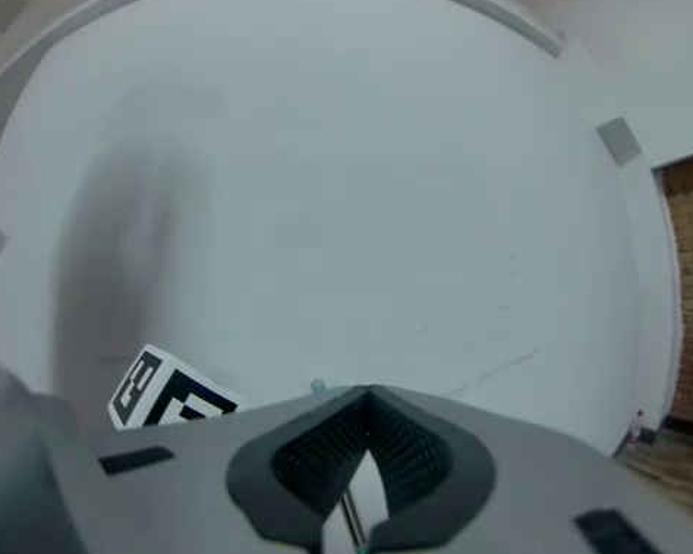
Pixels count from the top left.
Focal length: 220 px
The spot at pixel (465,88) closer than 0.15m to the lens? nope
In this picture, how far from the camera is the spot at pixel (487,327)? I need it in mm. 338mm
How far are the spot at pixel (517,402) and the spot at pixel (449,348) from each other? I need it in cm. 23.7cm
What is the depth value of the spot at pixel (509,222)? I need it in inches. 14.2in
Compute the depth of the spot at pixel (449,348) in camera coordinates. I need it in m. 0.325m
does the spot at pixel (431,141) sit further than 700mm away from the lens nope
